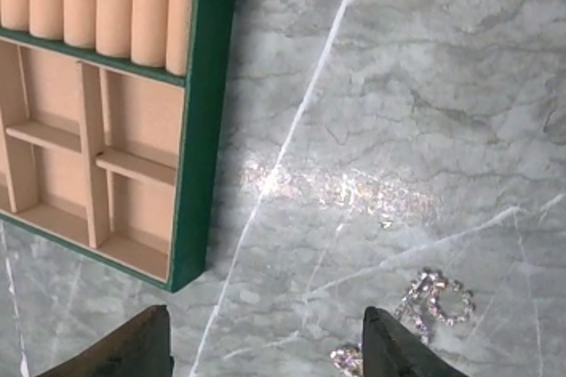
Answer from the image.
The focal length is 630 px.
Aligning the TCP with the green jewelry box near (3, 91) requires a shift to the left.
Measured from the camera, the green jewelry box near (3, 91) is 27 cm away.
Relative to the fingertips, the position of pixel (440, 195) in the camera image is higher.
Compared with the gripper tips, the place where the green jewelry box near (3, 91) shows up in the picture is higher.
